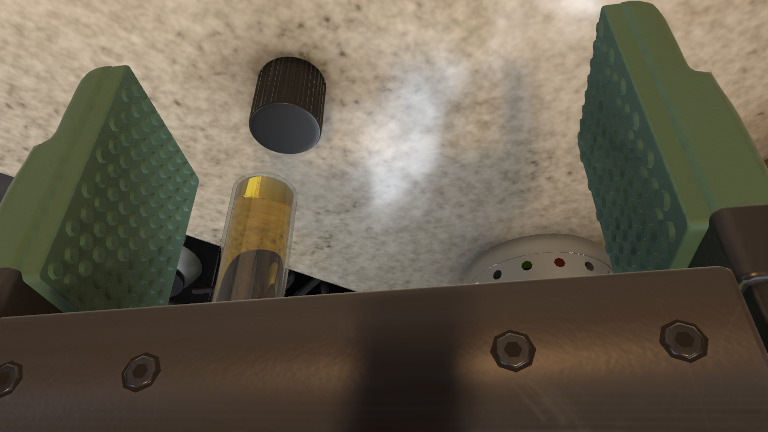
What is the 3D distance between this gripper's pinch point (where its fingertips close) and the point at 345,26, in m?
0.163

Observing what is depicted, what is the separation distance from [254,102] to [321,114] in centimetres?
3.3

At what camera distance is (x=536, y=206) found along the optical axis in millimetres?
388

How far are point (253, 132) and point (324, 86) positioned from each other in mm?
46

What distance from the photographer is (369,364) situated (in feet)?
0.210

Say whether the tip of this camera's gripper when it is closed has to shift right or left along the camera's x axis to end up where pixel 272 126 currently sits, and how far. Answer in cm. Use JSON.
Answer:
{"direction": "left", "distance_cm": 5.2}

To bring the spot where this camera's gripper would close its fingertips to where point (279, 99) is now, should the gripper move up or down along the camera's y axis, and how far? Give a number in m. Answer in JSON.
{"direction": "up", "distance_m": 0.030}

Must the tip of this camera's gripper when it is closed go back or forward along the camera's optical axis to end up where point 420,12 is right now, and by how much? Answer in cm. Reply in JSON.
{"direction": "forward", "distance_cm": 14.2}

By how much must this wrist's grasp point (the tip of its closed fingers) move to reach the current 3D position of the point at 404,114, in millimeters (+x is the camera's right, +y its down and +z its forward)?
(15, -32, 193)

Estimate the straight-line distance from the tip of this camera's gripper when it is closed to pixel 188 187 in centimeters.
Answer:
4.9

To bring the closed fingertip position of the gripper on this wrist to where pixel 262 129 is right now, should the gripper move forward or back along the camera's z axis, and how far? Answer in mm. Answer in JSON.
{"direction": "forward", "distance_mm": 155}

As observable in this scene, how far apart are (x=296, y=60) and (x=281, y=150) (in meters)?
0.046

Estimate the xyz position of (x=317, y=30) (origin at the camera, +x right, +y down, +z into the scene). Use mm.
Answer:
(-32, -90, 279)

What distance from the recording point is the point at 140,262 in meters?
0.118

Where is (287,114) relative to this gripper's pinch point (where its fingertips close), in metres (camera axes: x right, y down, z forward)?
(-0.043, -0.024, 0.147)

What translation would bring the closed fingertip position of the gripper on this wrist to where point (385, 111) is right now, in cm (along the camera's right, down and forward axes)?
(0.4, -3.4, 19.2)

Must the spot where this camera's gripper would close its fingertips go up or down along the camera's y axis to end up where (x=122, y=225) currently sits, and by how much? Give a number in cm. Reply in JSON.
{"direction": "down", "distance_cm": 2.7}

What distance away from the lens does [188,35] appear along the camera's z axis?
0.282 m

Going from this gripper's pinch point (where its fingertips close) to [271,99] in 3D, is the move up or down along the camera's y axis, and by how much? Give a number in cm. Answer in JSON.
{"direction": "up", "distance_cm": 3.1}

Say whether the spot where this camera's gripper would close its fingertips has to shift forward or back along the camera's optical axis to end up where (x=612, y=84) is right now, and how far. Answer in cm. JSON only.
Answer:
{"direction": "back", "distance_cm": 2.6}
